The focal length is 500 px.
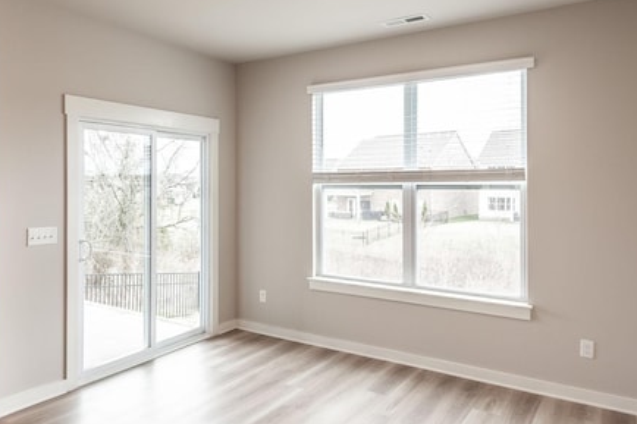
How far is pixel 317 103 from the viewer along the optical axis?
4.60 m

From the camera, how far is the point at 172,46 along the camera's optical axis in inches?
167

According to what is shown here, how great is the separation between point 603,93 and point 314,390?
9.16 feet

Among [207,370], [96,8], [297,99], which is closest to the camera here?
[96,8]

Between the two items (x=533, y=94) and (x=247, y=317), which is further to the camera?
(x=247, y=317)

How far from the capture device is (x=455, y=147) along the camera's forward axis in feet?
13.1

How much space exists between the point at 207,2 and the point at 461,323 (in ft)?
9.80

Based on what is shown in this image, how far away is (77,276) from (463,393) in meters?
2.85

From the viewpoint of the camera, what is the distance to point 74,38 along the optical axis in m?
3.37

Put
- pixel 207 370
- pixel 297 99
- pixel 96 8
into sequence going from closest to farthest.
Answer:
1. pixel 96 8
2. pixel 207 370
3. pixel 297 99

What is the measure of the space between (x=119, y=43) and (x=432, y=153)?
2600 millimetres

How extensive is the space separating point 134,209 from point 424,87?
101 inches

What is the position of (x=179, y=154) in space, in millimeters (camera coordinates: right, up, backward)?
(-1269, 523, -4476)

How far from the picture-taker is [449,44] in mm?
3953

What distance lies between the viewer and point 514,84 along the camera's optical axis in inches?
148

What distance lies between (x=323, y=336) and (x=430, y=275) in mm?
1166

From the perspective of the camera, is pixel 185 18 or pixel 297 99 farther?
pixel 297 99

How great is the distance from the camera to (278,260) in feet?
16.1

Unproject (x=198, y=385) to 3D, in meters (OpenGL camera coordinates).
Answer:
(-0.88, -1.26, -3.67)

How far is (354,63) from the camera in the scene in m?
4.38

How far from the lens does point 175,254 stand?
4482 millimetres

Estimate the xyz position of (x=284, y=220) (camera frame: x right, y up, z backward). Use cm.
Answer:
(-34, -8, -483)

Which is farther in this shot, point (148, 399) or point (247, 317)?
point (247, 317)
